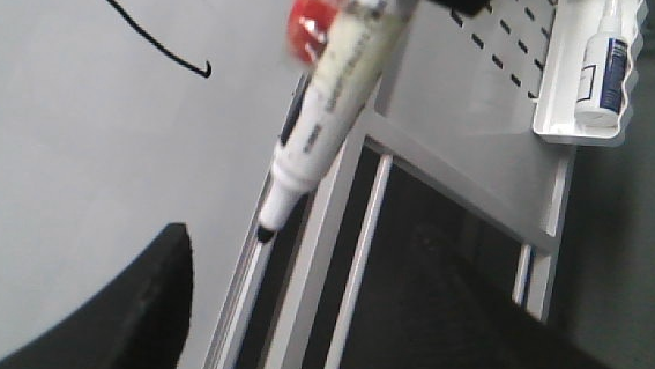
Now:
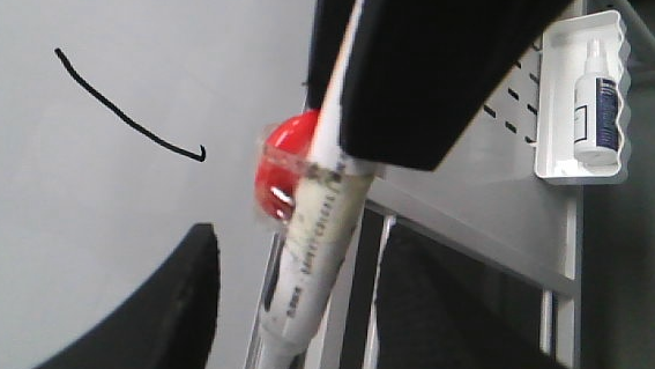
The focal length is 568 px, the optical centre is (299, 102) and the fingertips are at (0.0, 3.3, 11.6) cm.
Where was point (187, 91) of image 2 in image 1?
[197, 3]
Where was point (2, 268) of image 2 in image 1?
out of view
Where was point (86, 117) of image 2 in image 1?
[91, 17]
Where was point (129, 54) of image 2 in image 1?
out of view
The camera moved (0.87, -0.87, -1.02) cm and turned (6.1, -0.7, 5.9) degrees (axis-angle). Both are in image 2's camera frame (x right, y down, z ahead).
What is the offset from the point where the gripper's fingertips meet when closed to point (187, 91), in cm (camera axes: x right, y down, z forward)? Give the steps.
Same point in image 1: (197, 3)
Lens distortion: small
Without the rotation = (197, 3) rotated by (-6.1, 0.7, -5.9) degrees = (199, 75)
Disparity in y = 75 - 91 = -16 px
Pixels from centre = 75 - 102 = -27 px
Depth = (focal length × move down - pixels from centre × move ahead) / disparity = (568 × (-0.87) - (-27) × (-1.02)) / (-16) = (-494.16 - 27.54) / (-16) = -521.7 / (-16) = 32.6 cm
Right of the camera = (x - centre x) × depth / focal length = (187 - 299) × 32.6 / 568 = -6.4 cm
Down from the camera = (y - centre y) × depth / focal length = (91 - 102) × 32.6 / 568 = -0.6 cm
From the fingertips = (right, down, depth) - fingertips = (-6.4, -0.6, 32.6) - (0.0, 3.3, 11.6) = (-6.4, -3.9, 21.0) cm
Between the fingers? no
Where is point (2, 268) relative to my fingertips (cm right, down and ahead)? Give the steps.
Same point in image 1: out of view, so can't triangulate
Depth by eye ≈ 25.7 cm
Right of the camera ≈ -13.3 cm
Down from the camera ≈ 7.4 cm
From the fingertips = (right, down, depth) - fingertips = (-13.3, 7.4, 25.7) - (0.0, 3.3, 11.6) = (-13.3, 4.1, 14.1) cm
Between the fingers? no
